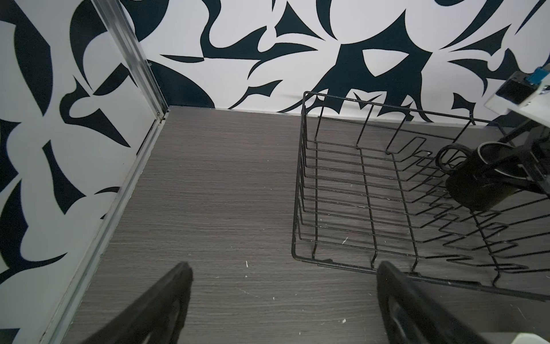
Measured from the fingertips, the dish rack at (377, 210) is 37.7 centimeters away.
To reach the black mug, the hand has to go right.
In the pointing direction, the distance still to close between the jaws and the black mug is 21.2 centimeters.
